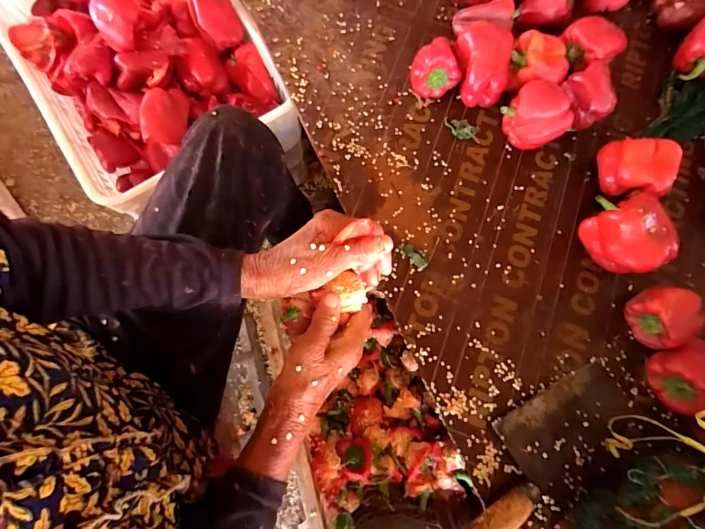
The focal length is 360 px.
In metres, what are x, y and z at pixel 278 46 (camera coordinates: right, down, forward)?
(-0.109, -0.320, 0.524)

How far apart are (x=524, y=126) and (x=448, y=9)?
243 mm

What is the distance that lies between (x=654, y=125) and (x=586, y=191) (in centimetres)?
13.8

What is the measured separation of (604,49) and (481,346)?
0.423 meters

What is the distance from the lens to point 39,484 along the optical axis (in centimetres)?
16.3

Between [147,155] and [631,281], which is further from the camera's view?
[147,155]

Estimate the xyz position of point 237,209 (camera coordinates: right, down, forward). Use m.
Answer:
(-0.127, -0.060, 0.394)

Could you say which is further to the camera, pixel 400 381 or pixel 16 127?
pixel 16 127

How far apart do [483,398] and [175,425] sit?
332 mm

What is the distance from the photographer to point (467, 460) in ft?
1.329

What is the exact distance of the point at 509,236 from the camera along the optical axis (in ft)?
1.559

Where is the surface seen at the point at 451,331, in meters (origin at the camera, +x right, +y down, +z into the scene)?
(0.124, 0.083, 0.445)

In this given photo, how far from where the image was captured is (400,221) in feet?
1.564

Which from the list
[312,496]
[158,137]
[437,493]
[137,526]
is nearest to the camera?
[137,526]

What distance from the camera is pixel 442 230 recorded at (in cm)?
47.5

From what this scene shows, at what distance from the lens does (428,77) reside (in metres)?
0.483

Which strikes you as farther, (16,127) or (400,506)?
(16,127)

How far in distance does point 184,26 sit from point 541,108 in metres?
0.549

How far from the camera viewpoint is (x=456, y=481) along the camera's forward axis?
0.467 metres

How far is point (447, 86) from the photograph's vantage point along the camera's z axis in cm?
49.5

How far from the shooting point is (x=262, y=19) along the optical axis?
533 mm

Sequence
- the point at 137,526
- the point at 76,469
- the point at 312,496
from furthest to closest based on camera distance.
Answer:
the point at 312,496 → the point at 137,526 → the point at 76,469

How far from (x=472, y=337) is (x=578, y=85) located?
0.354 meters
